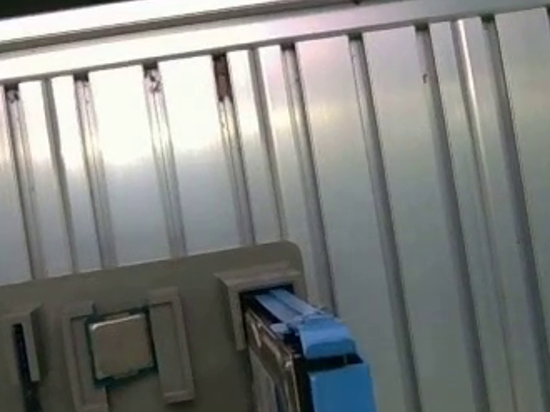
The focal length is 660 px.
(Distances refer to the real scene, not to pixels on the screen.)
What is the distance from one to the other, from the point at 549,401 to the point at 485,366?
4.5 cm

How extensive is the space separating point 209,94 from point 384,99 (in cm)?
10.2

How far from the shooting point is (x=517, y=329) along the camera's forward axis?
0.407 metres

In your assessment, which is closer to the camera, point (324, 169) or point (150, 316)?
point (150, 316)

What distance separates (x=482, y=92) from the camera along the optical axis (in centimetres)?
40.6

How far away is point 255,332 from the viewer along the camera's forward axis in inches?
11.76

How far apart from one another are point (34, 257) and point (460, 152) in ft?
0.833

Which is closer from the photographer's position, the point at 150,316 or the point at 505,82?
the point at 150,316

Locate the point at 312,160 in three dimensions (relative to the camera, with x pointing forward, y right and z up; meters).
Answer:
(0.390, 0.021, 0.026)

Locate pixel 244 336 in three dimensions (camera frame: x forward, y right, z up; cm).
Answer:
(33.8, -1.6, -6.6)

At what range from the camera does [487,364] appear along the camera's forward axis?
404 mm

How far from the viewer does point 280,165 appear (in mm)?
384

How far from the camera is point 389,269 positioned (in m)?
0.397

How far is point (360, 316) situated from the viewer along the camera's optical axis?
39.0cm

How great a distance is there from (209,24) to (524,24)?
18.6cm

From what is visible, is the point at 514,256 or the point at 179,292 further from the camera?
the point at 514,256

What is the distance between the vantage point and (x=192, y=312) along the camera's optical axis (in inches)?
14.32

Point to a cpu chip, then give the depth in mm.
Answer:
[119, 346], 348 mm
